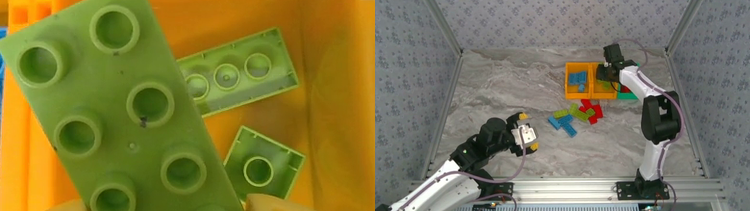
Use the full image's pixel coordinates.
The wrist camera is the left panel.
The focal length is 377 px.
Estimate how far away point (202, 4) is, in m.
0.198
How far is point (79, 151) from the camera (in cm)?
8.0
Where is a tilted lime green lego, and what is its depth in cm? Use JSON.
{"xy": [124, 130], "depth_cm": 8.1}
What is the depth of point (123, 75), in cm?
7.9
